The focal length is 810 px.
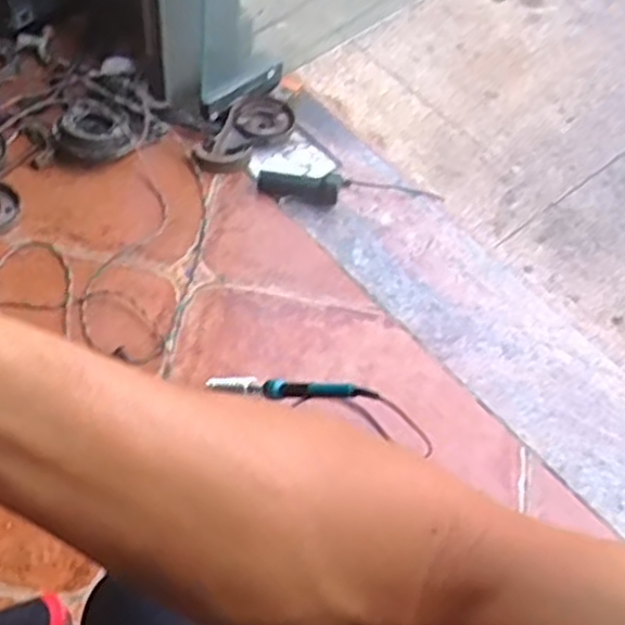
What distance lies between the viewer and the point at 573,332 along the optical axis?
1.187 meters

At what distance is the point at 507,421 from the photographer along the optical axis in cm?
110.6

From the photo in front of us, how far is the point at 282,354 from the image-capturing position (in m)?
1.110

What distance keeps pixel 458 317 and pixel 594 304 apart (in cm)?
25.7

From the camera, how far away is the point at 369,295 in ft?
3.867

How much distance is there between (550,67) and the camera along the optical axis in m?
1.507

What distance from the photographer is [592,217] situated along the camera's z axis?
1.391 m

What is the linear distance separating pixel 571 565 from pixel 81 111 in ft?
3.700

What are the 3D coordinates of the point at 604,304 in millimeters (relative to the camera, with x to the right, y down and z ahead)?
(448, -11, 1310)

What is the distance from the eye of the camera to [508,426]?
1.103 m

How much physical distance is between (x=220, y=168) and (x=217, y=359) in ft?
1.079

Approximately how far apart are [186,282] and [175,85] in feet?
1.065

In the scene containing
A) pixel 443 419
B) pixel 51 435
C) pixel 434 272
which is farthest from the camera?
pixel 434 272

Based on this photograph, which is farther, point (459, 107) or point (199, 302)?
point (459, 107)

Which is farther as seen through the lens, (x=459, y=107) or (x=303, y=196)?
(x=459, y=107)

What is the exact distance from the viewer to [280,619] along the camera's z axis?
0.279 meters

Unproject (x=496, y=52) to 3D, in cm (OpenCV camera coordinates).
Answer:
(32.8, -46.9, 152.2)

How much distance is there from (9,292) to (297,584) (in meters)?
0.941

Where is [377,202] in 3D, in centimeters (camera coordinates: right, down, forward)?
(9.6, -16.7, 124.9)

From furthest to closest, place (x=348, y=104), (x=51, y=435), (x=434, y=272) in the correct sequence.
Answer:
(x=348, y=104)
(x=434, y=272)
(x=51, y=435)

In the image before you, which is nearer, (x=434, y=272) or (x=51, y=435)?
(x=51, y=435)

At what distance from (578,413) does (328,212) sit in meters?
0.452

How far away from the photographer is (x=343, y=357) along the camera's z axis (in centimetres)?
112.4
